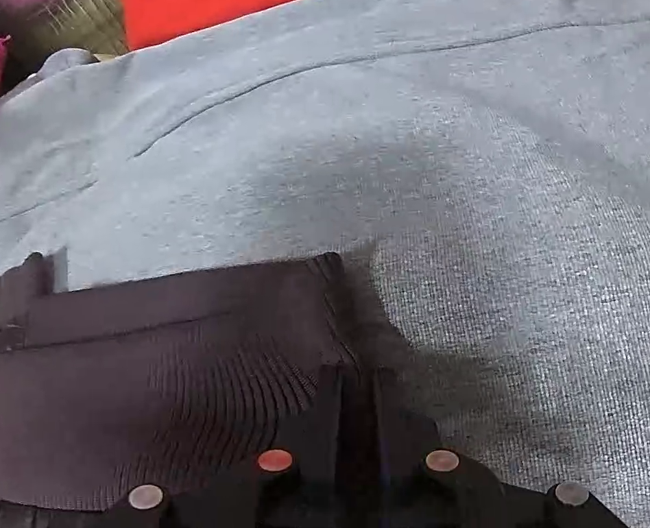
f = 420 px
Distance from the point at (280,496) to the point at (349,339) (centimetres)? about 6.4 centimetres
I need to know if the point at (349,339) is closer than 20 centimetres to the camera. yes
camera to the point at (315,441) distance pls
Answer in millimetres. about 88 millimetres
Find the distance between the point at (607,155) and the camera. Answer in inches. about 5.0 inches
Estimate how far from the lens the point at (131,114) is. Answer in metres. about 0.279 metres
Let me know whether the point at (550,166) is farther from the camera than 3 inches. yes
